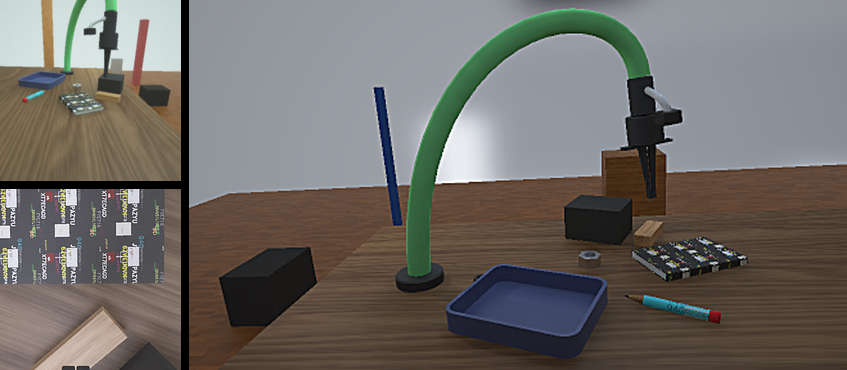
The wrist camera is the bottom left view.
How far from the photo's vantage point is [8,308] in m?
0.262

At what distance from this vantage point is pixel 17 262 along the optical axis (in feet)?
0.801

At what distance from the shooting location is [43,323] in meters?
0.262

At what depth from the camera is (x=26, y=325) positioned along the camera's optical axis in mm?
262

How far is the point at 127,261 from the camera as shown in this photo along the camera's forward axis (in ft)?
0.796

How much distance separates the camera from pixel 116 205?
240mm

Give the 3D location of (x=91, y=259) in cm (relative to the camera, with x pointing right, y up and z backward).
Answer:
(0.1, 2.1, -24.3)

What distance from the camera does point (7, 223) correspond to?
24.2cm

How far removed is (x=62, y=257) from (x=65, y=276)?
0.020 m

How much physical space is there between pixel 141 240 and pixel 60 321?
120mm

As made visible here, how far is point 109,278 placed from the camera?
9.60 inches

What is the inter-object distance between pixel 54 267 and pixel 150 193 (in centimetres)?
12.0

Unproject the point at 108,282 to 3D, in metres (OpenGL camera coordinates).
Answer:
(0.018, -0.003, -0.244)

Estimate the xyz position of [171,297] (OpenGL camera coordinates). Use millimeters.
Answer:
(85, -19, -258)

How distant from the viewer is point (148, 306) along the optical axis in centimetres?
25.9

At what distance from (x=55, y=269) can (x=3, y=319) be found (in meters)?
0.084
